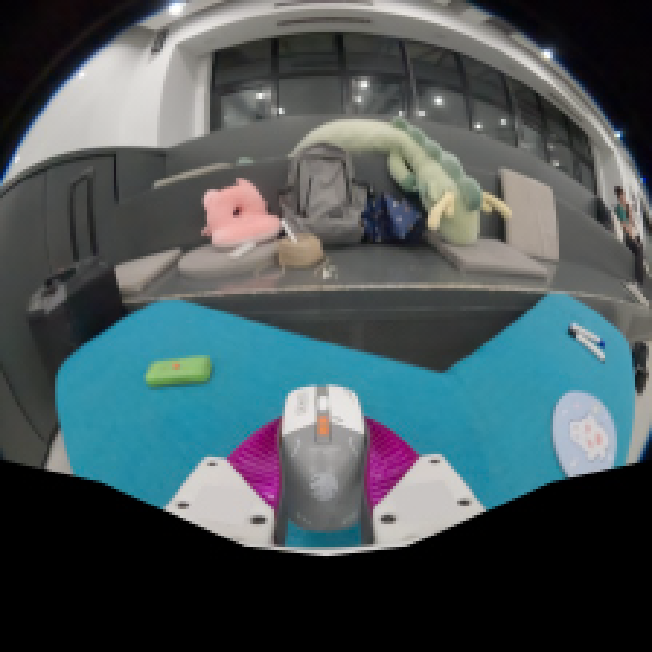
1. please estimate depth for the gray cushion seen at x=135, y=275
30.4 inches
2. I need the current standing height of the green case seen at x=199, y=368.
0.9 inches
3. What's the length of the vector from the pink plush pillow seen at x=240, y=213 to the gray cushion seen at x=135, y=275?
20.3 inches
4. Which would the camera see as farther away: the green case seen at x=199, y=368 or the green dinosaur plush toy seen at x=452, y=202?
the green dinosaur plush toy
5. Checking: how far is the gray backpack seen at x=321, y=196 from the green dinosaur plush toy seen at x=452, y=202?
19.0 inches
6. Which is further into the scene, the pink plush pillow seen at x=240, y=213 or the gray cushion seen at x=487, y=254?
the pink plush pillow
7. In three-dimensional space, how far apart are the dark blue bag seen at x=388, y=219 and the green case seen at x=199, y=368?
34.2 inches
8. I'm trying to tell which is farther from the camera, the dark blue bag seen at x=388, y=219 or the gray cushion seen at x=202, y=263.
the dark blue bag
